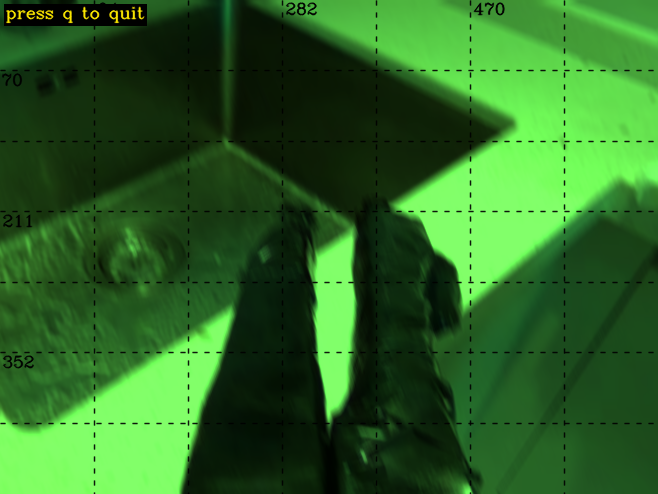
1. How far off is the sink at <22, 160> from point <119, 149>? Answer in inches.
Around 4.9 inches
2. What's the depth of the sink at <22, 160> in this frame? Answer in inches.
Around 27.0 inches
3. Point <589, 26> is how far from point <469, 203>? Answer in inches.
Around 12.3 inches
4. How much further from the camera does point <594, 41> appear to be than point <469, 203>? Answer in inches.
Around 7.8 inches
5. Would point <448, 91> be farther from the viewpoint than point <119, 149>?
No
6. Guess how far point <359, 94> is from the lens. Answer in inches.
Around 29.2 inches
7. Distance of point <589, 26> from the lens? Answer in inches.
Around 28.4 inches
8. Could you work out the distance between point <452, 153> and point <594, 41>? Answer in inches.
Around 7.5 inches
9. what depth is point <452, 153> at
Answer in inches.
Around 27.1 inches
